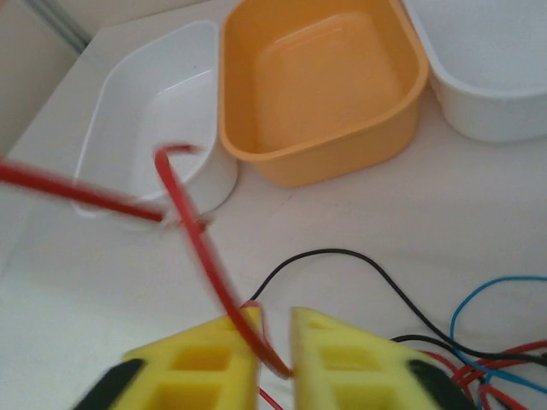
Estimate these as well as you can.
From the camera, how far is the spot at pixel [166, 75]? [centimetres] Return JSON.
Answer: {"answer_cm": 44.2}
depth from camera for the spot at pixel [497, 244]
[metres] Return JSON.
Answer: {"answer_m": 0.216}
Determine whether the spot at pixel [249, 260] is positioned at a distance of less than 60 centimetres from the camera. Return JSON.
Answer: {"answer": true}
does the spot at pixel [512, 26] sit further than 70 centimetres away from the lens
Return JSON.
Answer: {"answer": false}
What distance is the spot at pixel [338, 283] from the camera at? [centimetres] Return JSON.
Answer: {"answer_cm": 24.5}
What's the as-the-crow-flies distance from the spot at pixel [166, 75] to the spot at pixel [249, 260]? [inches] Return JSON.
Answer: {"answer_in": 11.6}
